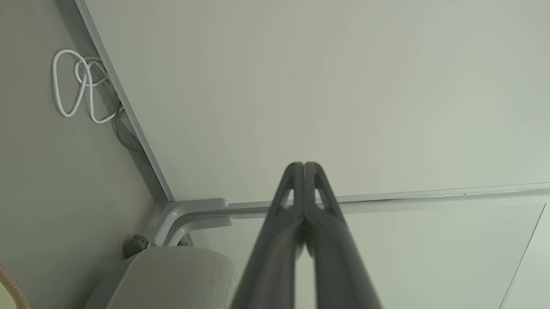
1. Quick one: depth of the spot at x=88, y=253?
27.4 in
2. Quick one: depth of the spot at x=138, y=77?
28.1 in
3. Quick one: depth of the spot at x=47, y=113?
24.4 in
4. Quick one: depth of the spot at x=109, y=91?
31.2 in
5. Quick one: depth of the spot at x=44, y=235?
23.5 in
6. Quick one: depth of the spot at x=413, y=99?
26.0 in
